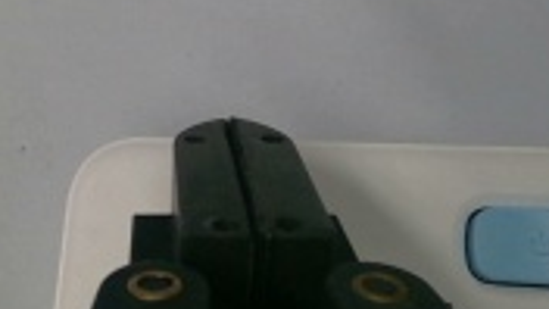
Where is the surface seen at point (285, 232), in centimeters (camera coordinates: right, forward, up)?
(0.1, 7.5, -0.8)

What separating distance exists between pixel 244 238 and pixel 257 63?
0.079 metres

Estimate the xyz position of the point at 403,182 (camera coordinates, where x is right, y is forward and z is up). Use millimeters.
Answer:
(20, 111, -4)

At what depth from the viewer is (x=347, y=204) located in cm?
11.0

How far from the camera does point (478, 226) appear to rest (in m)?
0.109

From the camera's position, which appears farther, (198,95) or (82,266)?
(198,95)

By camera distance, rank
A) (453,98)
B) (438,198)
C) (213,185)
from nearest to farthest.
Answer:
1. (213,185)
2. (438,198)
3. (453,98)

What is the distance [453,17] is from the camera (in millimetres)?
146

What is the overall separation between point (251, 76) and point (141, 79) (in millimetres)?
24

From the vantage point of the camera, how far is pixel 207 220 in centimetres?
7.6

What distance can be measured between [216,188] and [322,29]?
2.91 inches

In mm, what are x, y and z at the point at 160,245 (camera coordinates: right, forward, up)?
(-14, 83, -11)

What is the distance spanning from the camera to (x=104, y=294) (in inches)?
2.66

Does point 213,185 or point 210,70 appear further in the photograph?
point 210,70

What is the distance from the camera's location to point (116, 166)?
0.115 m

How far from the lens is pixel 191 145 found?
0.100m

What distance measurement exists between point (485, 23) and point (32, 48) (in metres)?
0.099

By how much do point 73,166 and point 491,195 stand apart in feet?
0.279

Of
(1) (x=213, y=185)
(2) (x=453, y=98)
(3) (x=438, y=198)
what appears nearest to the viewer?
(1) (x=213, y=185)

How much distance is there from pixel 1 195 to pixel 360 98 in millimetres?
81

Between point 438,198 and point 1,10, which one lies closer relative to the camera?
point 438,198

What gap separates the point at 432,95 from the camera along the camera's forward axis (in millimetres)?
143

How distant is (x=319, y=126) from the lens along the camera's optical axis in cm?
14.3
